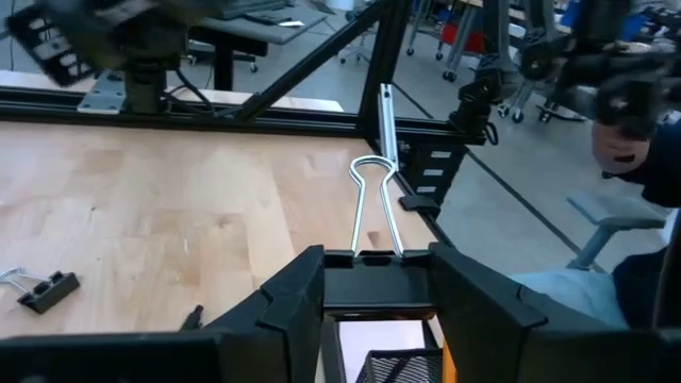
**If I'm looking through this camera, how far away is the black binder clip at <375, 279>?
A. 7.5 in
B. 3.9 in
C. 2.1 in**
B

**Going by depth from the camera, is the spot at pixel <110, 167> the nearer one relative to the spot at pixel <466, 53>?
A. No
B. Yes**
B

**Measure the spot at pixel <154, 309> to the black binder clip at <375, 279>, straight line.
A. 10.0 in
B. 5.3 in
C. 2.9 in**
A

**From the camera, how far is the spot at pixel <154, 309>?
A. 21.2 in
B. 11.0 in
C. 40.5 in
D. 77.6 in**
B

**At what distance from the camera does the spot at pixel <519, 109> appear?
A. 150.3 in
B. 247.7 in**
A

**Work out which of the spot at pixel <422, 275> and the spot at pixel <641, 316> is closer to the camera.
A. the spot at pixel <422, 275>
B. the spot at pixel <641, 316>**
A

